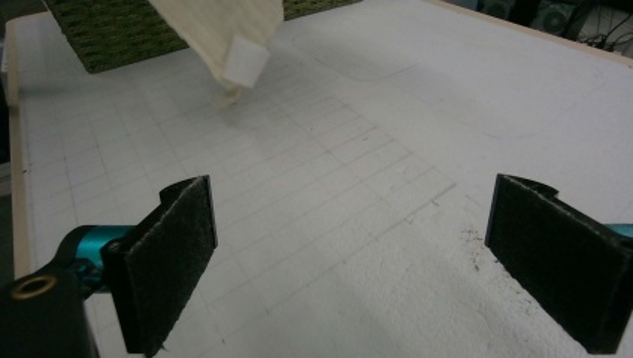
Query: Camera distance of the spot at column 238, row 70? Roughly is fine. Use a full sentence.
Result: The spot at column 238, row 70 sits 252 mm from the camera.
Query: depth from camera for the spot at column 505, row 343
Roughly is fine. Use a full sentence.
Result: The distance between the lens and the spot at column 505, row 343 is 146 mm.
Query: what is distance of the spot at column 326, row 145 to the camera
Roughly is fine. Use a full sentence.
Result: Measured from the camera, the spot at column 326, row 145 is 251 mm away.
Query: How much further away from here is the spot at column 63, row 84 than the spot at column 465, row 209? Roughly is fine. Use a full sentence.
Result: The depth gap between the spot at column 465, row 209 and the farther spot at column 63, row 84 is 139 mm.
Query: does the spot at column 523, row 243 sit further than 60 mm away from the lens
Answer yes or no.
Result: Yes.
